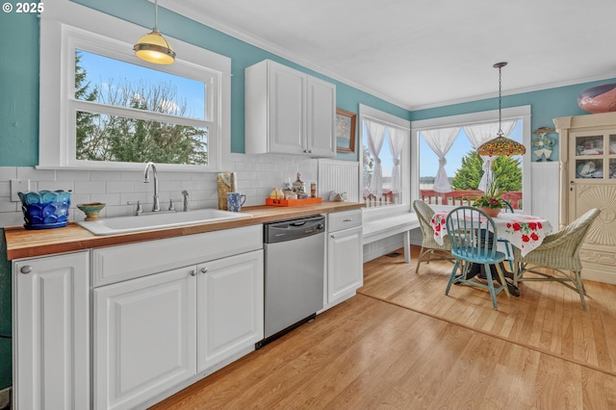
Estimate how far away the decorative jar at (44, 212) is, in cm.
159.6
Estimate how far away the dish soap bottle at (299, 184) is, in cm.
318.4
